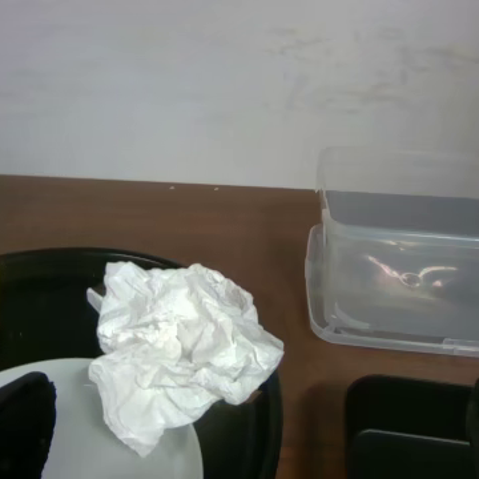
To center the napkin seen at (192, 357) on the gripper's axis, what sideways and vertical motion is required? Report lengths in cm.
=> Left 4.2 centimetres, down 11.0 centimetres.
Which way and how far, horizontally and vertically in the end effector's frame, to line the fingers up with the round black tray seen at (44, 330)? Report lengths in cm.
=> Left 17.4 centimetres, down 14.1 centimetres.
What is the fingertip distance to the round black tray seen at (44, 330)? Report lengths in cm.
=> 30.8 centimetres.
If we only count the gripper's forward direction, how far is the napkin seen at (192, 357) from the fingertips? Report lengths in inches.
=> 5.7 inches.
